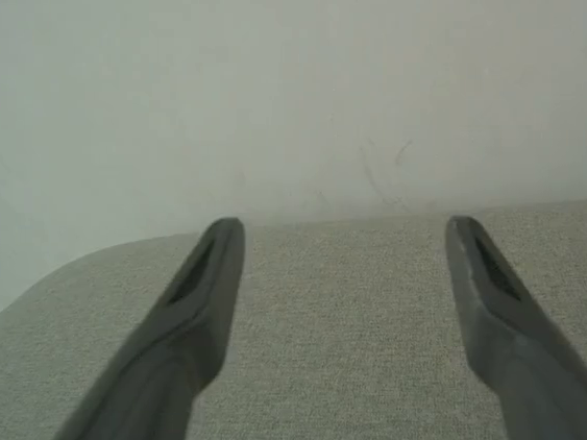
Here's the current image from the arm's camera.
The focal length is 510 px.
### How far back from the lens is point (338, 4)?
40.5 cm.

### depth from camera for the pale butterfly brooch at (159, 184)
Can't see any pale butterfly brooch.

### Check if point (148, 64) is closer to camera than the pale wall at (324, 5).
No.

